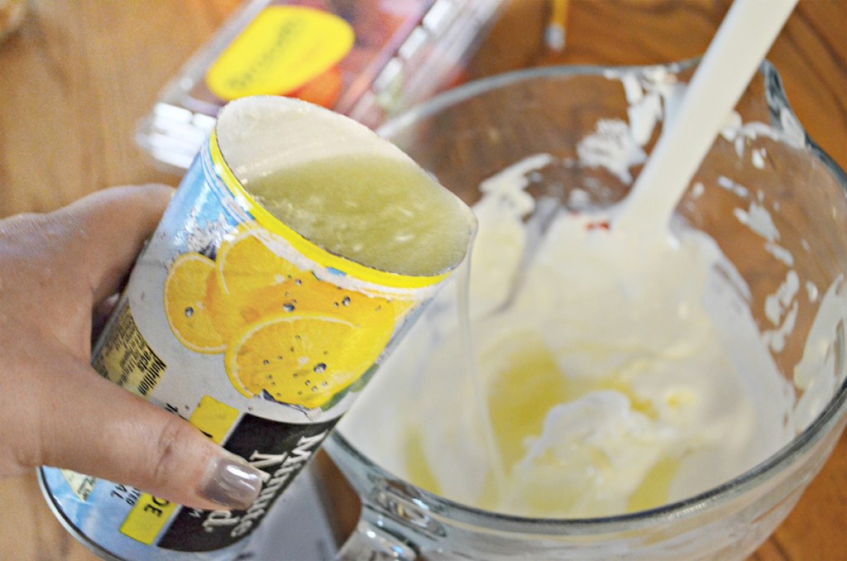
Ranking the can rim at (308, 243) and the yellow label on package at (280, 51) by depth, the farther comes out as the yellow label on package.
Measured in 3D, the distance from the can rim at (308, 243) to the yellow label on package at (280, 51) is 27.1 cm.
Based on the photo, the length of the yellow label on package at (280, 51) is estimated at 6.5 cm.
